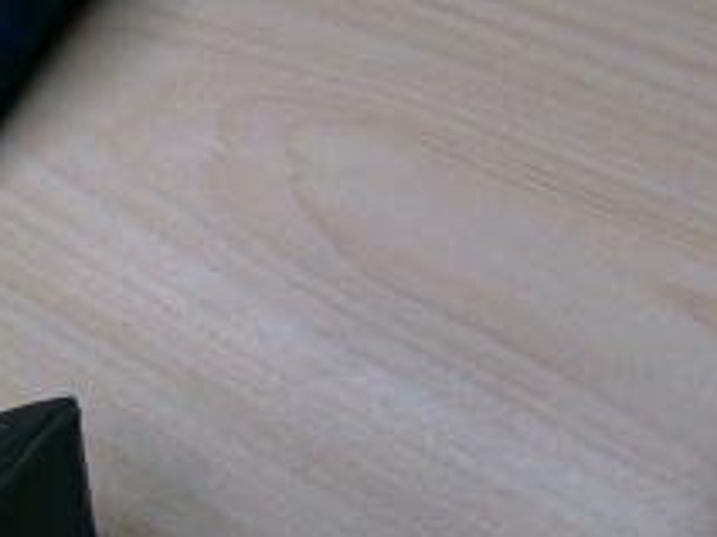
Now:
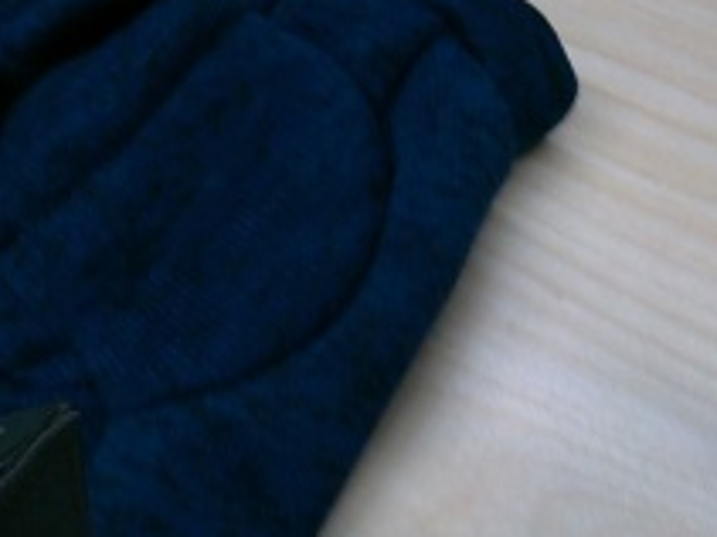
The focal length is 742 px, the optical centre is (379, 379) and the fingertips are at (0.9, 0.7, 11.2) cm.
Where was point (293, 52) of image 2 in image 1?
out of view
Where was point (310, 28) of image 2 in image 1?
out of view
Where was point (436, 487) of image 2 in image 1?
[113, 104]
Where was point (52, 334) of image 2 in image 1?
out of view
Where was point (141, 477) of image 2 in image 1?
out of view
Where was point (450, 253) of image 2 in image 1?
out of view
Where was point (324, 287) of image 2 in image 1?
out of view
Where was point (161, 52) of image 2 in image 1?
out of view
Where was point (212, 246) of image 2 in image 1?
out of view
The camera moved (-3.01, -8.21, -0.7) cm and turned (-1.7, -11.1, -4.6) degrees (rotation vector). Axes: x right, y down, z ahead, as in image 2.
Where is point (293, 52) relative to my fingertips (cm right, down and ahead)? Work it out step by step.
Same point in image 1: out of view, so can't triangulate
Estimated depth ~ 17.4 cm
Right of the camera = (x - centre x) * depth / focal length = (293 - 379) * 17.4 / 742 = -2.0 cm
Down from the camera = (y - centre y) * depth / focal length = (52 - 379) * 17.4 / 742 = -7.7 cm
Offset = (right, down, depth) - fingertips = (-2.0, -7.7, 17.4) - (0.9, 0.7, 11.2) = (-2.9, -8.4, 6.2) cm
Is that point where the fingertips would close? no
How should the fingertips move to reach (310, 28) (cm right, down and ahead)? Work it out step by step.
Same point in image 1: out of view, so can't triangulate
Estimated depth ~ 17.7 cm
Right of the camera = (x - centre x) * depth / focal length = (310 - 379) * 17.7 / 742 = -1.6 cm
Down from the camera = (y - centre y) * depth / focal length = (28 - 379) * 17.7 / 742 = -8.4 cm
Offset = (right, down, depth) - fingertips = (-1.6, -8.4, 17.7) - (0.9, 0.7, 11.2) = (-2.5, -9.1, 6.5) cm
Is that point where the fingertips would close? no
